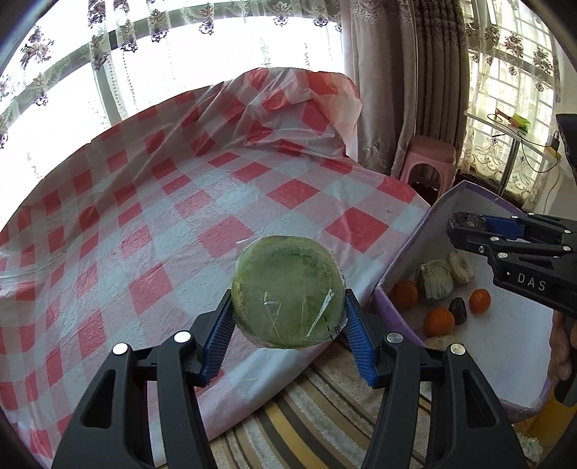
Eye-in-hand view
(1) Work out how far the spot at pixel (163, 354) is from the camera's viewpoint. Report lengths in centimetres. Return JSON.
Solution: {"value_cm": 6.1}
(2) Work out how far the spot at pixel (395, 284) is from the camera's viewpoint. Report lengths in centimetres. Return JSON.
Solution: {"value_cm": 26.0}
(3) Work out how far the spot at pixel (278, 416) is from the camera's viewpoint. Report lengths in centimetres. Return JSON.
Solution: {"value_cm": 12.4}
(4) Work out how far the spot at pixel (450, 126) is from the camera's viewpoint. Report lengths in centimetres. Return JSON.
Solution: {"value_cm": 100.5}
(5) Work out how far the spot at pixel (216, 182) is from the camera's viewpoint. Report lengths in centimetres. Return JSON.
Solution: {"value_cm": 36.3}
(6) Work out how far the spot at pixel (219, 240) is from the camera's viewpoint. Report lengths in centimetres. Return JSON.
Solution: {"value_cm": 25.7}
